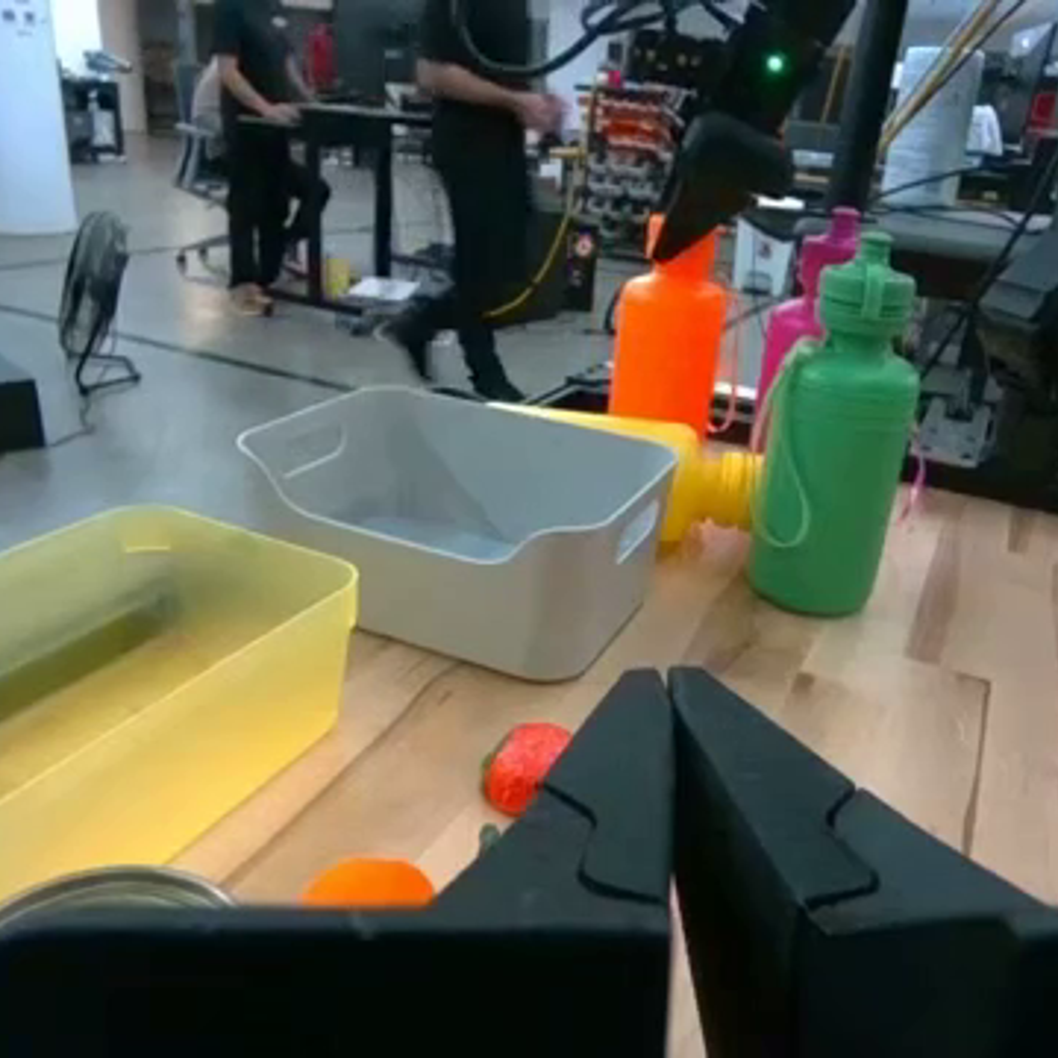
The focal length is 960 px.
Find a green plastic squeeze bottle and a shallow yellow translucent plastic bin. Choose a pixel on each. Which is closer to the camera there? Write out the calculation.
Green plastic squeeze bottle: pixel (844, 407), depth ≈ 46.8 cm
Shallow yellow translucent plastic bin: pixel (1, 733), depth ≈ 36.2 cm
Comparison: 36.2 < 46.8
Closer to the camera: shallow yellow translucent plastic bin
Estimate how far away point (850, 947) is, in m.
0.053
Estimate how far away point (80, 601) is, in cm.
39.2
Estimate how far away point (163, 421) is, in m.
3.297
